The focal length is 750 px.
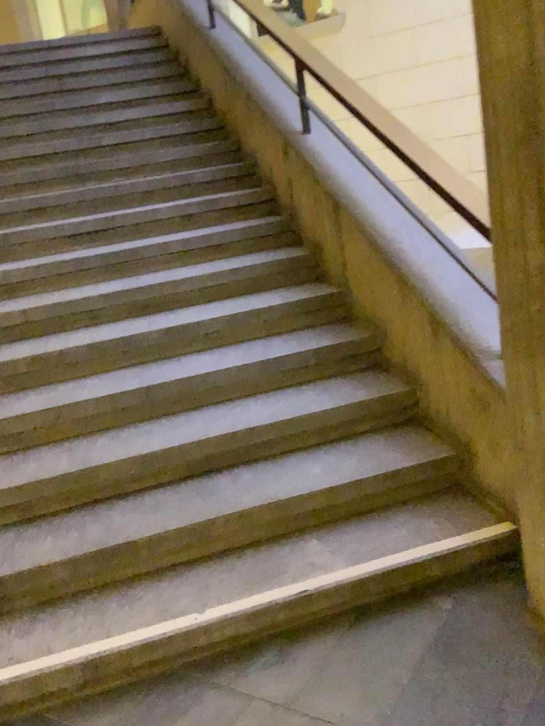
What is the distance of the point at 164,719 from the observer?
82.8 inches

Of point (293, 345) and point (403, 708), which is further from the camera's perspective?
point (293, 345)

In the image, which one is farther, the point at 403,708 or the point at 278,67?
the point at 278,67

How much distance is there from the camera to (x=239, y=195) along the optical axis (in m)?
4.39

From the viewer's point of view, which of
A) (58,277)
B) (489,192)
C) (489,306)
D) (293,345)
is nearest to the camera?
(489,192)

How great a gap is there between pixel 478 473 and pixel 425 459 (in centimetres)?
22

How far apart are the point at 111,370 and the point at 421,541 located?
1503 millimetres

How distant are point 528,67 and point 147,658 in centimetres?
189

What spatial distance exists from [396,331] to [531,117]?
1.44 metres

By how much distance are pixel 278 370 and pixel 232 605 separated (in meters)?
1.18

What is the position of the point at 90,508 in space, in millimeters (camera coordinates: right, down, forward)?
(-658, 527, 2745)

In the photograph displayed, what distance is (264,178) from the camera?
432 cm

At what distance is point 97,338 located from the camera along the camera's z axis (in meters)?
3.40

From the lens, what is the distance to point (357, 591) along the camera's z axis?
2.39m

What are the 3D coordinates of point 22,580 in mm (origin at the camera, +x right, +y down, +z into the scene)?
(-795, 690, 2428)

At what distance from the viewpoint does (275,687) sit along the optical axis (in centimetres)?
216

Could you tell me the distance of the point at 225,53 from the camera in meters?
4.68

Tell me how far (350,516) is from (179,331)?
124 cm

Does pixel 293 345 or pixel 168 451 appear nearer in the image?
pixel 168 451

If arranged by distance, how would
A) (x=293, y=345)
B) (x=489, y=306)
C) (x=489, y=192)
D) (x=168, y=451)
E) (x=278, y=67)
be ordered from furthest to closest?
(x=278, y=67) → (x=293, y=345) → (x=168, y=451) → (x=489, y=306) → (x=489, y=192)

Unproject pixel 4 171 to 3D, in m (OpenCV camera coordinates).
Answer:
(-1.67, -1.20, 4.60)

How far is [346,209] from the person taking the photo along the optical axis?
341 centimetres

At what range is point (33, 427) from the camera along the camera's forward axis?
3022 mm
